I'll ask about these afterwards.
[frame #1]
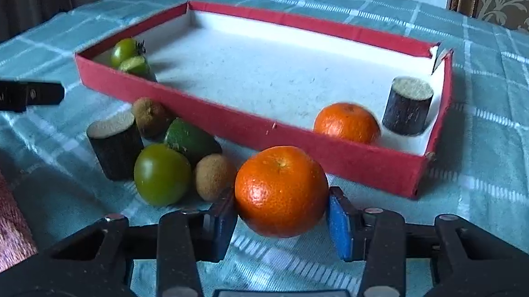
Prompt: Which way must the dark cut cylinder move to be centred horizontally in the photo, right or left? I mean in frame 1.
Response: left

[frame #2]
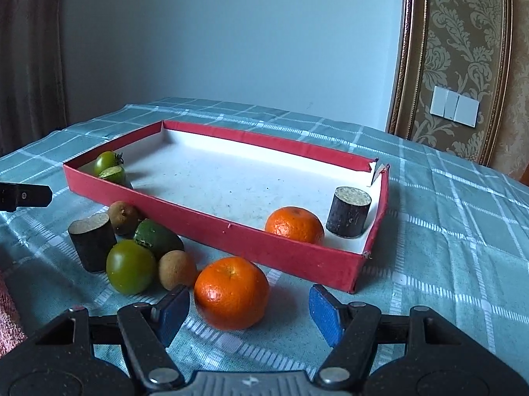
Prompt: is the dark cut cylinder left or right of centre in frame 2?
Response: left

